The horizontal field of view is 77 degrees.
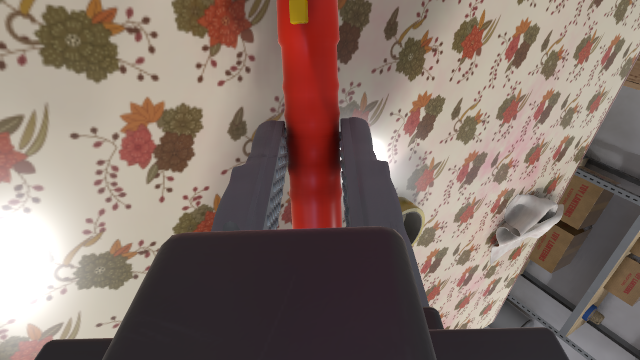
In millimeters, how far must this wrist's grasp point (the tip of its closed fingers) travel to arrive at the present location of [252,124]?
62

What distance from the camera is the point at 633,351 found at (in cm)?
254.1

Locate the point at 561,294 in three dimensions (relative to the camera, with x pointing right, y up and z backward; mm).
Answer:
(1726, -818, -2858)

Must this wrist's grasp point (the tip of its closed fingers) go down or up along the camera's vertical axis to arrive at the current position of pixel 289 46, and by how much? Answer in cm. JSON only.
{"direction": "up", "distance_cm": 3.1}

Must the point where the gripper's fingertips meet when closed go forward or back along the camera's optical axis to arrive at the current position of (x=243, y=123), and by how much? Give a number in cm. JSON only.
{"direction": "forward", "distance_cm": 4.7}

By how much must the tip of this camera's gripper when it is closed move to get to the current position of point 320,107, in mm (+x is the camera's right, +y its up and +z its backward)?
(3, 10, 17)

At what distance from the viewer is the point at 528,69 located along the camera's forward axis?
0.355 m

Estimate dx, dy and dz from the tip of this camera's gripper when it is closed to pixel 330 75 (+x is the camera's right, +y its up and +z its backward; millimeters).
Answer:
(7, 21, 17)

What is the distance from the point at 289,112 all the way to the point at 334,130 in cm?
1.9

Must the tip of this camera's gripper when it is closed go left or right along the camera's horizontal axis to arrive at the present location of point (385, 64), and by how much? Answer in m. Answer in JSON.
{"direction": "right", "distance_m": 0.044}

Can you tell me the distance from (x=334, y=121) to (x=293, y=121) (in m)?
0.016

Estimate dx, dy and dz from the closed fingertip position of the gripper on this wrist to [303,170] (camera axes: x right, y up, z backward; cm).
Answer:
(-0.4, -1.4, 1.1)

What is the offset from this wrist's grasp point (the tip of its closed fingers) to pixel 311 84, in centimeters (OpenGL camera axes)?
(0.0, 1.7, 2.0)

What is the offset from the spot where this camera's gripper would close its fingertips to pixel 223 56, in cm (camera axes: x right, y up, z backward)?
(-4.3, 4.1, -2.3)

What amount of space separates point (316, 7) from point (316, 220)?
0.263ft

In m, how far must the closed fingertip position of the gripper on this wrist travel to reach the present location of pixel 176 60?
0.072

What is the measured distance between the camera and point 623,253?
219.4cm

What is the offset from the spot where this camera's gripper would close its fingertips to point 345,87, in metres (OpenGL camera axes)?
(0.018, 0.038, -0.076)

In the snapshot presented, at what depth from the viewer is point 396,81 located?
10.48 inches

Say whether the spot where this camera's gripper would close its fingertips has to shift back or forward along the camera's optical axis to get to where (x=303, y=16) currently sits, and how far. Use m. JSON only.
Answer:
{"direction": "back", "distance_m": 0.029}
